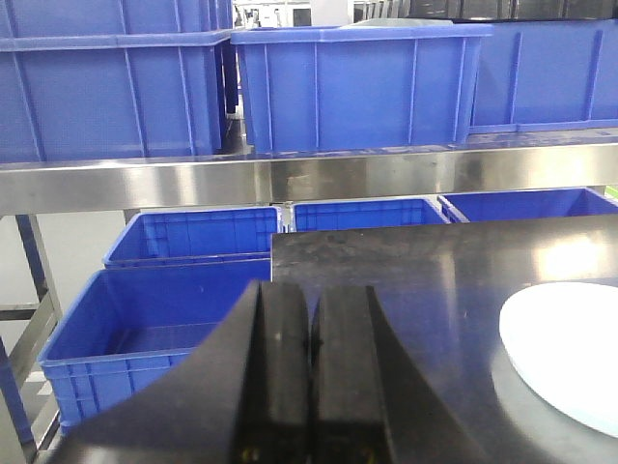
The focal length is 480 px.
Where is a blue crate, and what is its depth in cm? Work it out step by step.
Location: (324, 87)
Edge pixels: (242, 91), (474, 82)
Span in the image = sqrt((474 - 242)^2 + (91 - 82)^2) = 232 px
Physical span ≈ 32.0 cm
Distance = focal length * physical span / span in the image = 480 * 32.0 / 232 = 66.2 cm
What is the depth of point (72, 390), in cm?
82.3
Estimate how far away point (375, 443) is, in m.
0.070
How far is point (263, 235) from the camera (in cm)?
144.1
